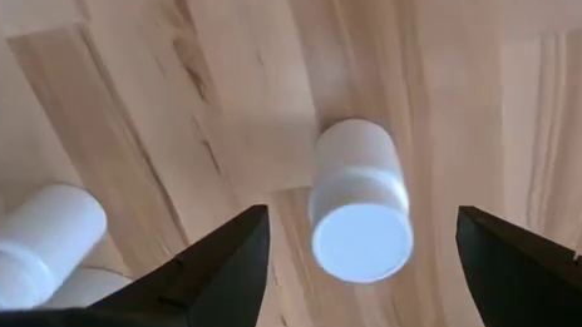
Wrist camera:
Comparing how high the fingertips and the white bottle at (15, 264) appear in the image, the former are higher.
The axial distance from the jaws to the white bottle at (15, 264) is 0.047 meters.
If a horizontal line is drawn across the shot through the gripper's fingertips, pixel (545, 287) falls below it.
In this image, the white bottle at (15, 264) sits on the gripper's left.
